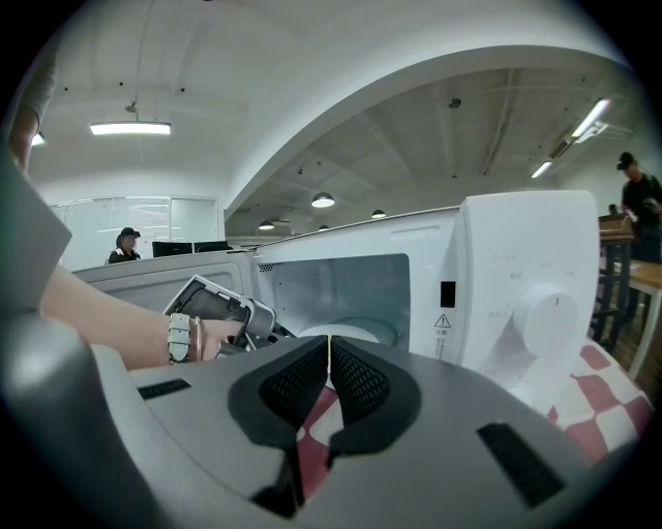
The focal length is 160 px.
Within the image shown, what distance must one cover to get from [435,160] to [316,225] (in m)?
5.197

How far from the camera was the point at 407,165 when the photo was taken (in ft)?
12.954

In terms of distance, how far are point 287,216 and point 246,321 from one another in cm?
636.4

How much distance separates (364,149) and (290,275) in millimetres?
4088

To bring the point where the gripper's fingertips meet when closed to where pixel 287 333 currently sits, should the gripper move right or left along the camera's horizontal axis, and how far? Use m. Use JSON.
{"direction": "left", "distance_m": 0.053}

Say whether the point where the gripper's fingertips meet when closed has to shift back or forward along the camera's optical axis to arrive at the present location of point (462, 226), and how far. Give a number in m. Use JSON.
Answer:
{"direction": "back", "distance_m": 0.021}

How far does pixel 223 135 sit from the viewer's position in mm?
2283

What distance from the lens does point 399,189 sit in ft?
17.477

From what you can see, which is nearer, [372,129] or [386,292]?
[386,292]

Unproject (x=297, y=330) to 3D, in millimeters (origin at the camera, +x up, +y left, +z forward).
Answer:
(-167, 86, 364)

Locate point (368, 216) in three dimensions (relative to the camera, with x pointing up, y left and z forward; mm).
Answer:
(1917, -1515, 6206)

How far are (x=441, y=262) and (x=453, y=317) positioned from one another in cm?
4.8

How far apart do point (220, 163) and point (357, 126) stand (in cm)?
296.3

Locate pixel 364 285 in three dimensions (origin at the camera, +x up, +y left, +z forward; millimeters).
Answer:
(-68, -97, 455)

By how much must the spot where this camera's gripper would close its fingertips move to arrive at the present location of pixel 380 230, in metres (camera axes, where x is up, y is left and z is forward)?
(0.083, -0.052, 0.034)

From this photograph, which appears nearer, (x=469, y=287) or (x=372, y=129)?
(x=469, y=287)

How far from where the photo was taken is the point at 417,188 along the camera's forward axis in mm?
4907

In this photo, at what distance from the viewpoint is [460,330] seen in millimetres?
90

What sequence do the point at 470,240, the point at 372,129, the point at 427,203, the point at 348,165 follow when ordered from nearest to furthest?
the point at 470,240
the point at 372,129
the point at 348,165
the point at 427,203

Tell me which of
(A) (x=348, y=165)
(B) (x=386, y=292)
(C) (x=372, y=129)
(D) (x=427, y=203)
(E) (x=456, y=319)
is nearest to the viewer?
(E) (x=456, y=319)

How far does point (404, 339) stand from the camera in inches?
10.79

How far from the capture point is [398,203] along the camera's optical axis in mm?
5393

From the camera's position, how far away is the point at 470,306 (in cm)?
7.9

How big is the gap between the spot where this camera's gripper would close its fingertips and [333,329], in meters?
0.241

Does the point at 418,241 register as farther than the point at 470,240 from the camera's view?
Yes

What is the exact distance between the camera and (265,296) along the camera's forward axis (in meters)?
0.310

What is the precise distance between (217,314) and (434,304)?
224 mm
